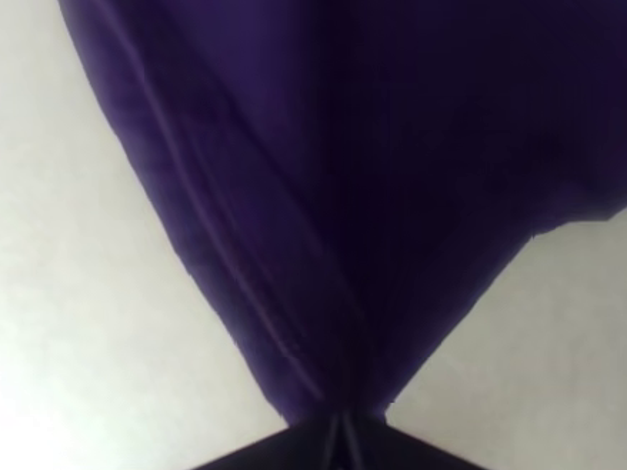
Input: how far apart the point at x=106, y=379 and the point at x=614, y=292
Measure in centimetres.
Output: About 29.1 centimeters
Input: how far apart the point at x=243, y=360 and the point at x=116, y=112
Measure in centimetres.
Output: About 13.3 centimeters
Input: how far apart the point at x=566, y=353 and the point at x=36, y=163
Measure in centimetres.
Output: About 29.8 centimeters
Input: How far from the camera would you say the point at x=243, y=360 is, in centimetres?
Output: About 21.2 centimeters
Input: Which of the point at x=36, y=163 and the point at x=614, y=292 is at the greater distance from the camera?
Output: The point at x=614, y=292
